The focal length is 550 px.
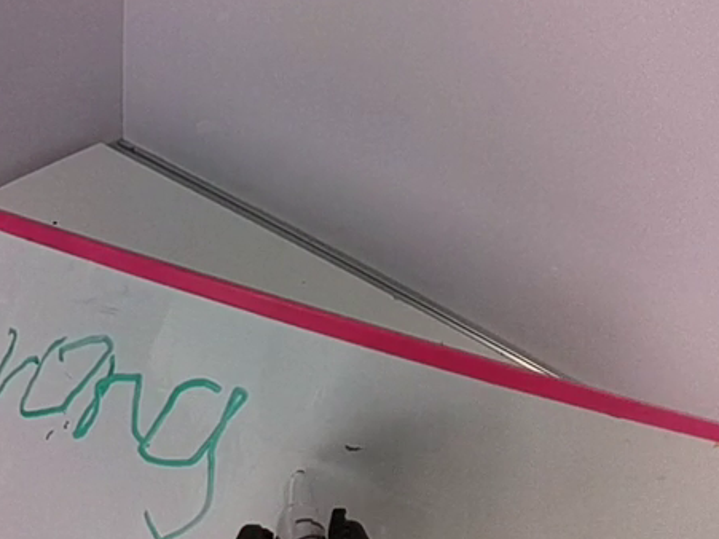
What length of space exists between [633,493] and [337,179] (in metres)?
0.50

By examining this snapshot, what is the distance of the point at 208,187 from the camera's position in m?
0.72

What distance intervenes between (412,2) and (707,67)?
10.61 inches

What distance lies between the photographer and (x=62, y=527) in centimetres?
15.8

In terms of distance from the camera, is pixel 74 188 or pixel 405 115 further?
pixel 74 188

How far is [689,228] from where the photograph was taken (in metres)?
0.43

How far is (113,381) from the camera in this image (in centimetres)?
15.8

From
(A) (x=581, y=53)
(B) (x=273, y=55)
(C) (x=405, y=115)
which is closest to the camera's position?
(A) (x=581, y=53)

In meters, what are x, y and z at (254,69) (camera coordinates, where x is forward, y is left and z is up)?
(0.601, 0.119, 0.233)

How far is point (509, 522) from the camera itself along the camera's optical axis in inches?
6.38

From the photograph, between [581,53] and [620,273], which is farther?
[620,273]

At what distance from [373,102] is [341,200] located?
0.12 metres

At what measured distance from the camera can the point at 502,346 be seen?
572 mm

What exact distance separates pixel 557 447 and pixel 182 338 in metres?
0.12

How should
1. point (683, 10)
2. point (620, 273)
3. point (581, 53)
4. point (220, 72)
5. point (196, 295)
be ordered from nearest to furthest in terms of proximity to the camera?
1. point (196, 295)
2. point (683, 10)
3. point (581, 53)
4. point (620, 273)
5. point (220, 72)

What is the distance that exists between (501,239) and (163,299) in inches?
17.04

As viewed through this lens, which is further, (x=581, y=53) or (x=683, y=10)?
(x=581, y=53)

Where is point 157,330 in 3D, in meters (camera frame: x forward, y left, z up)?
(0.158, 0.061, -0.019)

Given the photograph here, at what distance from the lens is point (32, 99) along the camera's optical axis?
60.1cm

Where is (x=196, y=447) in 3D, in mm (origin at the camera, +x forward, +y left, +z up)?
(159, 50, -55)

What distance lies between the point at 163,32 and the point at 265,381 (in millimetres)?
641

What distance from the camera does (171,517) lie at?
15.9cm

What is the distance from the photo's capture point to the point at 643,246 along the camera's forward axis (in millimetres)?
461
